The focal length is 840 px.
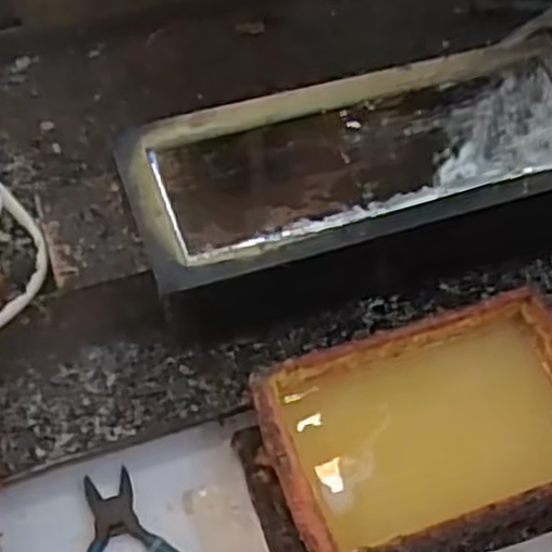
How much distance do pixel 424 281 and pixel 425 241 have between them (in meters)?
0.035

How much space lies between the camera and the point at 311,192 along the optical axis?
56.4 cm

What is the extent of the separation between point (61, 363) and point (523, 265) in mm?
341

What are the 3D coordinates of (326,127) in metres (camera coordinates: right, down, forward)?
(0.036, -0.103, 0.600)

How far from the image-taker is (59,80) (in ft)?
2.419

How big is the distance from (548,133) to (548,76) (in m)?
0.060

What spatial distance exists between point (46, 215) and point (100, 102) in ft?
0.623

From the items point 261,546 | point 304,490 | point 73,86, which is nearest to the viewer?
point 304,490

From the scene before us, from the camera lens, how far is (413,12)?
79.3cm

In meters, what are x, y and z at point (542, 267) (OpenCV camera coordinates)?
(0.200, -0.006, 0.624)

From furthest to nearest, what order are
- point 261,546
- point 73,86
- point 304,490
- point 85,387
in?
point 73,86, point 85,387, point 261,546, point 304,490

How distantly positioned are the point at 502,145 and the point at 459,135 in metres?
0.031

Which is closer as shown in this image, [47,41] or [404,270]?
[404,270]

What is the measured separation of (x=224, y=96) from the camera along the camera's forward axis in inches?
28.97

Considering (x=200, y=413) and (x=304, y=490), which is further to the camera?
(x=200, y=413)

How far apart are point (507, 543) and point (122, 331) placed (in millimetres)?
290

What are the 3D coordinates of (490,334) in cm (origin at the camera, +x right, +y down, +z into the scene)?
(14.0, 3.8, 54.1)

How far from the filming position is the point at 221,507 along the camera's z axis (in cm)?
51.9

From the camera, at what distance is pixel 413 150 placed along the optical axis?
0.582m

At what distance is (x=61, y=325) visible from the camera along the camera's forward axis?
594 mm

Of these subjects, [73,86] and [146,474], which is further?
[73,86]

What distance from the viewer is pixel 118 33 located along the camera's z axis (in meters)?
0.771

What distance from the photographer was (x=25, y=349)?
584 mm
